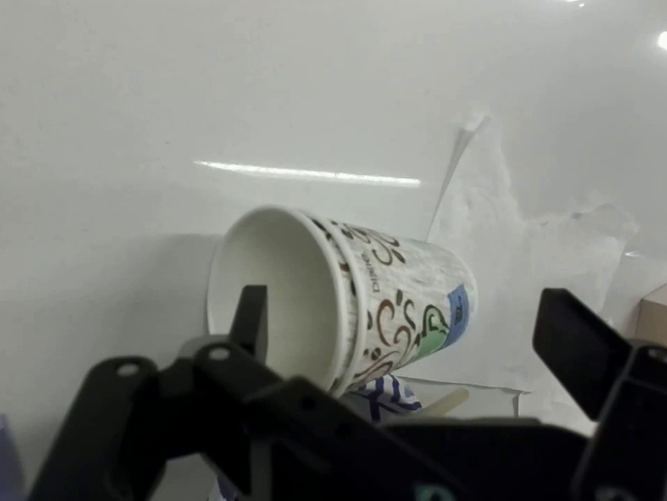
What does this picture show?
A robot gripper's black fingers reach toward nested, swirl-patterned paper cups lying on their side on a glossy white surface, with torn white paper nearby.
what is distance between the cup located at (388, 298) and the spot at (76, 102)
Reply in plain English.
They're about 14.4 centimeters apart.
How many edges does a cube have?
12 edges
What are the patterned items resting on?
The patterned paper cups are lying on a shiny white surface.
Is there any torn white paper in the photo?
Yes, there is.
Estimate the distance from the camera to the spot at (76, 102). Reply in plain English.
I'd say 19.0 centimeters.
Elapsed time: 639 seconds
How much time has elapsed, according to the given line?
639 seconds
